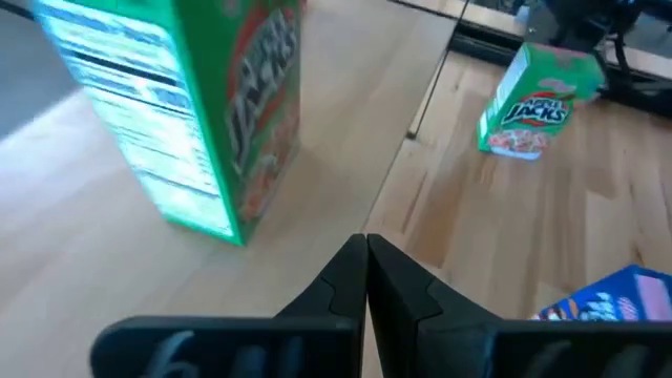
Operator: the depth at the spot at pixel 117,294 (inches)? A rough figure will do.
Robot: 6 inches
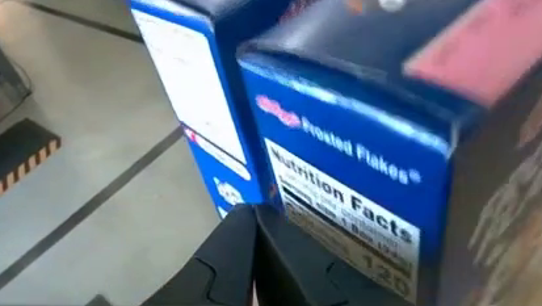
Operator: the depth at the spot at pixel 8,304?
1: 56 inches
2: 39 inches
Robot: 1
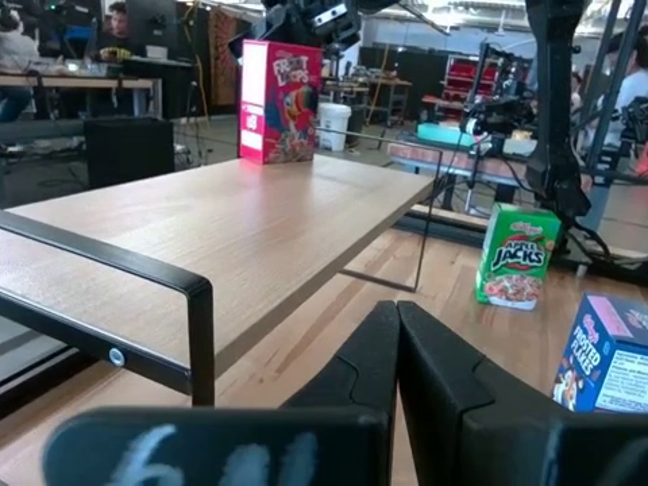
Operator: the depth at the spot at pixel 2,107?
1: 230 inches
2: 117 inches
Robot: 2
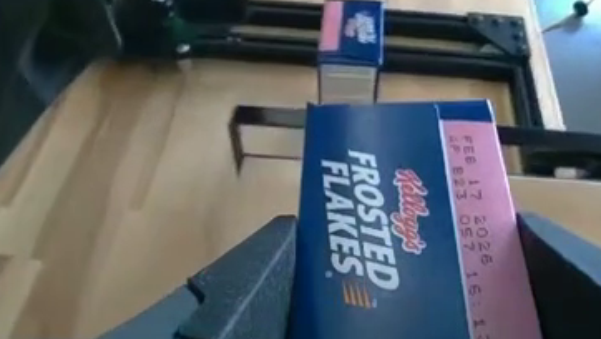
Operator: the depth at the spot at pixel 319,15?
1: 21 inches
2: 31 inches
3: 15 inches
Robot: 1
